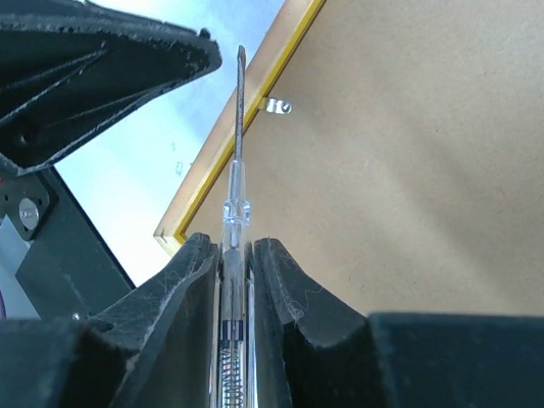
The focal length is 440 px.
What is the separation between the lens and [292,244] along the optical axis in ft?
0.889

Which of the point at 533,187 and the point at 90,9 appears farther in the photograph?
the point at 533,187

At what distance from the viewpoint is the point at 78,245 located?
0.385 meters

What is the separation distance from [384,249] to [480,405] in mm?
217

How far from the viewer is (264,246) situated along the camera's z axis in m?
0.126

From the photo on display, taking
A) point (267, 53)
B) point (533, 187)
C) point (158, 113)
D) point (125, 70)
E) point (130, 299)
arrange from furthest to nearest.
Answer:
1. point (158, 113)
2. point (267, 53)
3. point (533, 187)
4. point (125, 70)
5. point (130, 299)

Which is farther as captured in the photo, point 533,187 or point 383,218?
point 383,218

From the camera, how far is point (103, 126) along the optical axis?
0.494 feet

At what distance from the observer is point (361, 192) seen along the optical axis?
243mm

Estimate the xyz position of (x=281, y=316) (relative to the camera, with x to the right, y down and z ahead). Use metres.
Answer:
(0.001, 0.020, 0.079)

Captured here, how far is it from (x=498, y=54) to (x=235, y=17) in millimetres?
149

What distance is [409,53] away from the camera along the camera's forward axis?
21.8cm

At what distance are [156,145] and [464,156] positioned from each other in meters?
0.206

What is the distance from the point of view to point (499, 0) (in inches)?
7.70

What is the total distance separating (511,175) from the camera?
20.7cm

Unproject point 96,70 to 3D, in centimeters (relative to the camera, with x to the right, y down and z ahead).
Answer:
(-5.7, -4.3, 13.8)

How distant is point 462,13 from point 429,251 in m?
0.114

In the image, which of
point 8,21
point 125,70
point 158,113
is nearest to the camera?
point 8,21

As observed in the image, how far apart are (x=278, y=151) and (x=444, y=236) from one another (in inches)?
4.02

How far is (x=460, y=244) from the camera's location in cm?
22.3

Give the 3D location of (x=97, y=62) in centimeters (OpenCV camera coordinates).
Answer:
(-5.5, -4.5, 13.5)

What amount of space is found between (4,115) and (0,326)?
127 mm

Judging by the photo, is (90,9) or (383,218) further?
(383,218)
